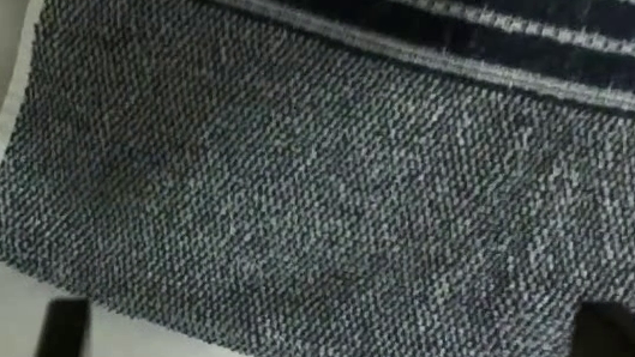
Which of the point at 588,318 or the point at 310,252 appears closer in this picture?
the point at 588,318

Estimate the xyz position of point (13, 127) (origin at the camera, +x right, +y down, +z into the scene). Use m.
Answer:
(-0.126, -0.022, 0.354)

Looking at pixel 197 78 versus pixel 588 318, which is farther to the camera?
pixel 197 78

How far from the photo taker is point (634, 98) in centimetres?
35.8

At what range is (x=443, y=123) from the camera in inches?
13.96

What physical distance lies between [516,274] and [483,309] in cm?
1.8

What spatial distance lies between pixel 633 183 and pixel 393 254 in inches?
3.63

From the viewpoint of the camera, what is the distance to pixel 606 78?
14.05 inches

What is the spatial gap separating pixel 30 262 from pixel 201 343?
79 millimetres

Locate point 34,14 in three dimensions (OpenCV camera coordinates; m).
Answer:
(-0.116, -0.068, 0.352)

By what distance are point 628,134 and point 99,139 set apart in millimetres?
203

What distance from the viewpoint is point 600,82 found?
0.357 metres

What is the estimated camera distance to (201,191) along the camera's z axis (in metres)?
0.352

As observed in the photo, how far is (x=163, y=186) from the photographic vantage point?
35.1cm

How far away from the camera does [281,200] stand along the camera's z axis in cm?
35.5

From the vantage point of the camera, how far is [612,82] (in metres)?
0.357

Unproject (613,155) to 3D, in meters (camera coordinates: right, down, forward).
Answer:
(0.110, -0.008, 0.357)

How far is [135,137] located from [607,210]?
0.184m

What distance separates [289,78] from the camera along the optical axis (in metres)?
0.353

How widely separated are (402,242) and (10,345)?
0.173 m

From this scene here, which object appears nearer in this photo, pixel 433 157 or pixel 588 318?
pixel 588 318
